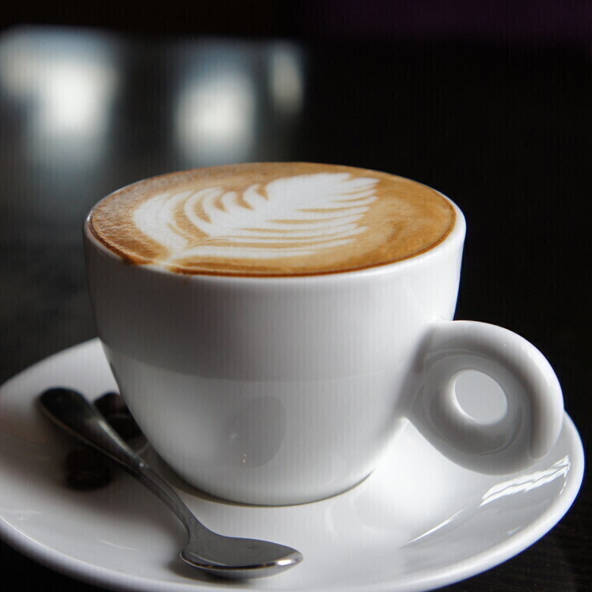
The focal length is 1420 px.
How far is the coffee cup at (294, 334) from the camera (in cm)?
33.6
